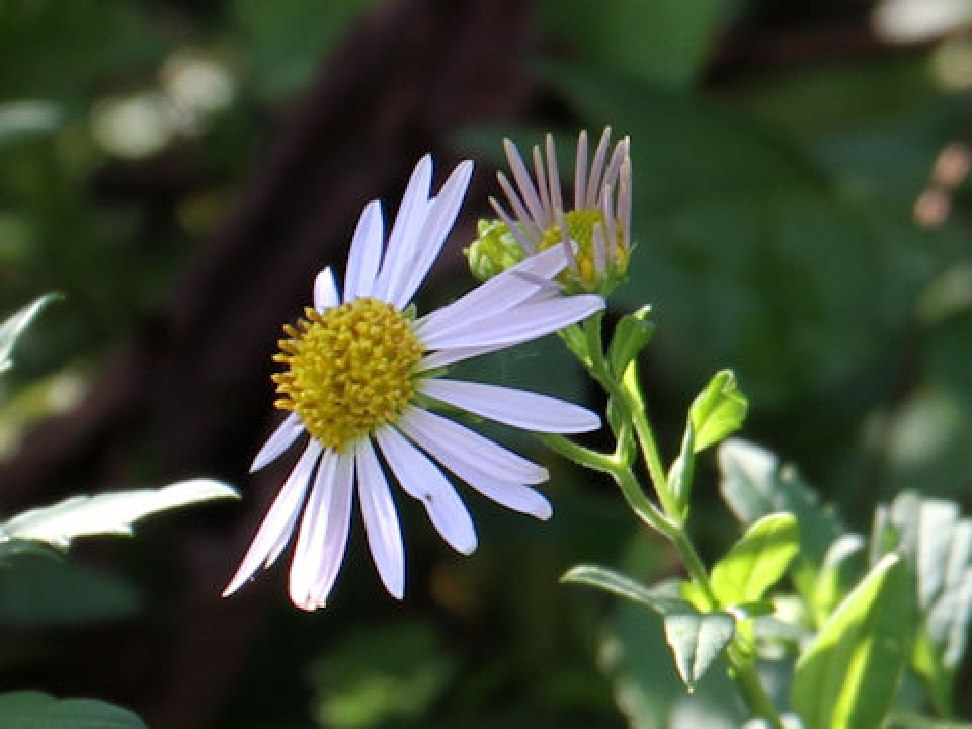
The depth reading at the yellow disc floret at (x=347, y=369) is 17.3 centimeters.
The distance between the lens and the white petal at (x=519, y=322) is 15.9 centimeters.
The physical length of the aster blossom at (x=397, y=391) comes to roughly 2.9 centimeters.
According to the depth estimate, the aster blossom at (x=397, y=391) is 16.9 centimeters from the camera.
